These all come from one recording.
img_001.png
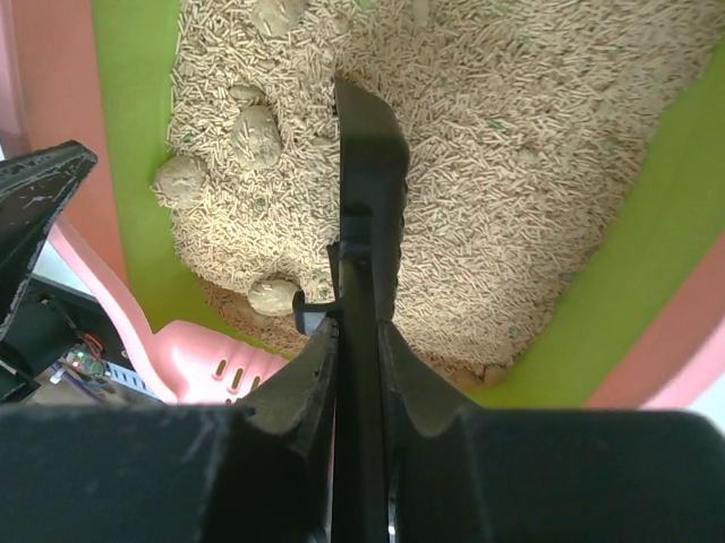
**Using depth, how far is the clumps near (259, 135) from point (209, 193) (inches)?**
2.0

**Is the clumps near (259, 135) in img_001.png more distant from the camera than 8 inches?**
Yep.

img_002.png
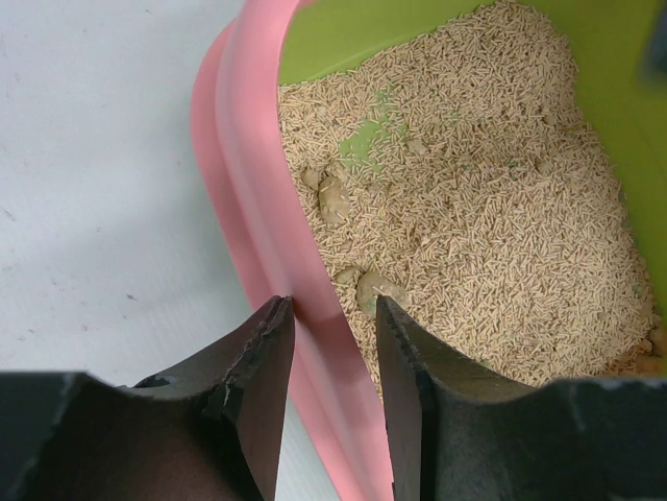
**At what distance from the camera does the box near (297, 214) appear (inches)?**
5.2

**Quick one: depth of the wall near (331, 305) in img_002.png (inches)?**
5.4

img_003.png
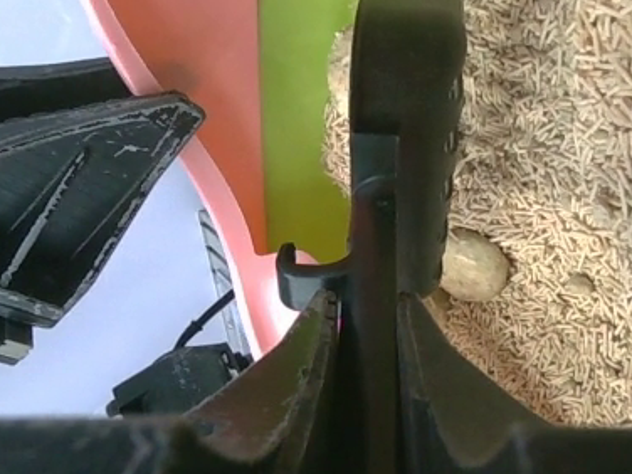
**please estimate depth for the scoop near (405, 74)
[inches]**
6.0

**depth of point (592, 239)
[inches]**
7.8

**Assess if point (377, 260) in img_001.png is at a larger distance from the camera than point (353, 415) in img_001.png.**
Yep.

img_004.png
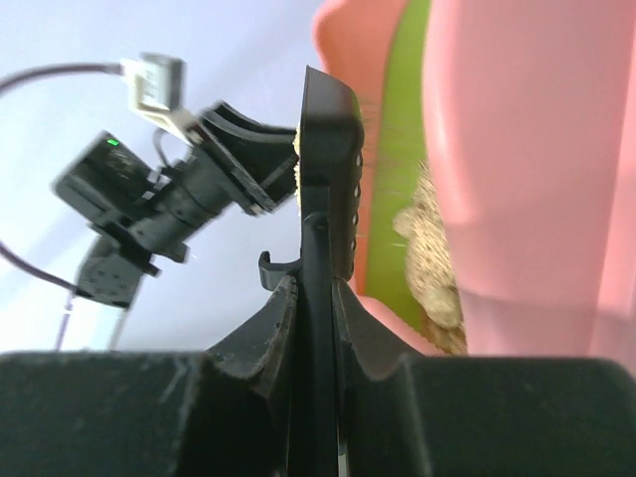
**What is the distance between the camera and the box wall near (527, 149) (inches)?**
4.6

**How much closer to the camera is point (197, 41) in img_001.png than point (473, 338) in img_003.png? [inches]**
1.6

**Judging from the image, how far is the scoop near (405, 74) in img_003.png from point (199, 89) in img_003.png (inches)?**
3.8

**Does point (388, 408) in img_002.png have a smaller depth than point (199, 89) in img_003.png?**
Yep.

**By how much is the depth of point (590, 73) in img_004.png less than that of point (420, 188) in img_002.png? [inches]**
6.5

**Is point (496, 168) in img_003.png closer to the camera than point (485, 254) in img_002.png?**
Yep.

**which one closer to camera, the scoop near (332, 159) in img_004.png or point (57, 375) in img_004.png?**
point (57, 375) in img_004.png

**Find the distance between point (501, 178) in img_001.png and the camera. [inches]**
9.0

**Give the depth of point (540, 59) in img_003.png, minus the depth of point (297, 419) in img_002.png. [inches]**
-3.5

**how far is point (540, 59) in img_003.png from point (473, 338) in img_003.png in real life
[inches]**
4.9

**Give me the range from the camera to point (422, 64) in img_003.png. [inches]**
6.0

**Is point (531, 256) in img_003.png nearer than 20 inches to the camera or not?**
Yep.

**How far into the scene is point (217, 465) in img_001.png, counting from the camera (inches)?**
1.3

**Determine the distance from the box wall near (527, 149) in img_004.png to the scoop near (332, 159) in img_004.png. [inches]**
2.9

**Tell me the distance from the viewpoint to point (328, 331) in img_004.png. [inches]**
4.5

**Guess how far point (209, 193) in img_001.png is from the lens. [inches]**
10.7

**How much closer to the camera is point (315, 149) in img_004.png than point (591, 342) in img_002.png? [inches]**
4.9

